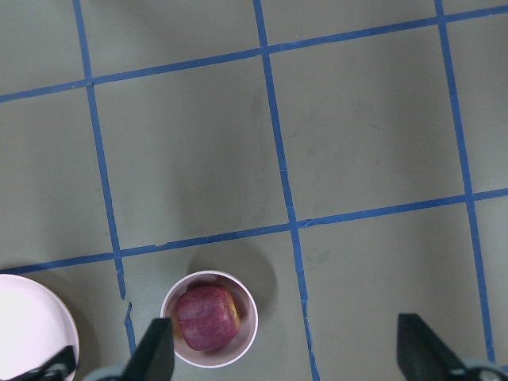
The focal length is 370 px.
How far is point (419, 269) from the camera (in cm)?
49.3
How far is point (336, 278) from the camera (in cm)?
49.8
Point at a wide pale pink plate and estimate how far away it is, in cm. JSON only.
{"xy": [37, 325], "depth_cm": 50.8}
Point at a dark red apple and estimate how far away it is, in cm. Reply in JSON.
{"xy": [209, 319], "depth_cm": 43.7}
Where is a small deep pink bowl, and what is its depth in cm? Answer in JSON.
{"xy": [219, 357], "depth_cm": 45.7}
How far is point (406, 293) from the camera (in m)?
0.494
